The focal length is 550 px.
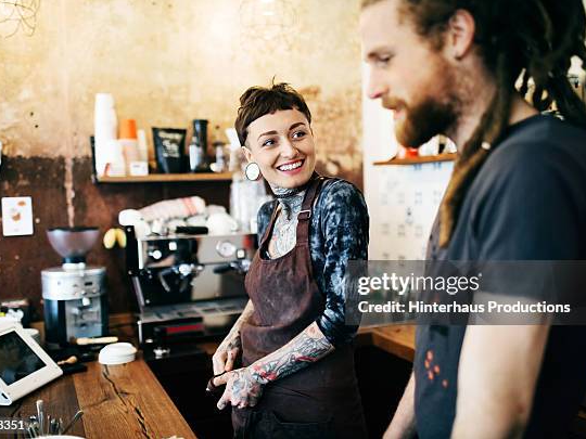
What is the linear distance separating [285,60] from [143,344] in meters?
1.90

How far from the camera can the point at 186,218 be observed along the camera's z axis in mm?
2971

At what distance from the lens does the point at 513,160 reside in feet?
2.33

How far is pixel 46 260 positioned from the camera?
114 inches

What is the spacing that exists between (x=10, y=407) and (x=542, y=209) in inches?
68.4

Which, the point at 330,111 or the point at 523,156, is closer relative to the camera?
the point at 523,156

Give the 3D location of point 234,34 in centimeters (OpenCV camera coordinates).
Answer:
(-34, -109, 324)

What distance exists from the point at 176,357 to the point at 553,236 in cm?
200

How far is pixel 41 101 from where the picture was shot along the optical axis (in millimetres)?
2853

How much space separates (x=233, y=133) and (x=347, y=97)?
92 centimetres

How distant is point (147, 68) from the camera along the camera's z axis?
3.05 m

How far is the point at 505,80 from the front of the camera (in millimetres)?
787

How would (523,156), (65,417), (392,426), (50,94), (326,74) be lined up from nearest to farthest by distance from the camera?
(523,156) < (392,426) < (65,417) < (50,94) < (326,74)

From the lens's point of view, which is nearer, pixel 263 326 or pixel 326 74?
pixel 263 326

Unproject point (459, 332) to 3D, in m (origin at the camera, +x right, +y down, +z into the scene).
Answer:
(0.26, 0.17, 0.85)

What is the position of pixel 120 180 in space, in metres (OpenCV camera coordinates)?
(-0.89, -0.20, 2.84)

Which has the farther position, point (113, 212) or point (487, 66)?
point (113, 212)

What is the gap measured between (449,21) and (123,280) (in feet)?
8.64

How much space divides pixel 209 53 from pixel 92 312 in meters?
1.62

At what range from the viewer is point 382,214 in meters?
3.46

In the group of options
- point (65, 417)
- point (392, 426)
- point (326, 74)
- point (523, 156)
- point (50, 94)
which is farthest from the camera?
point (326, 74)

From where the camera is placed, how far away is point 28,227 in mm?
2860

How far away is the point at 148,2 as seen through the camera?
9.94ft
